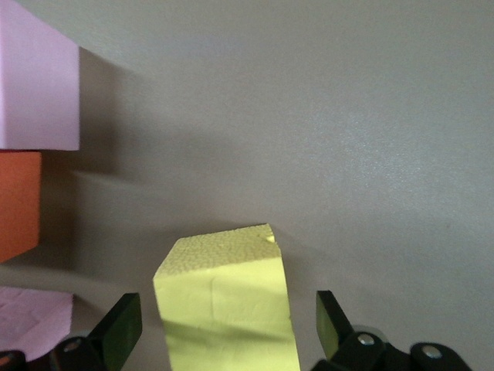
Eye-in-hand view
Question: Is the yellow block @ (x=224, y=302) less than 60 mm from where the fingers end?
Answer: Yep.

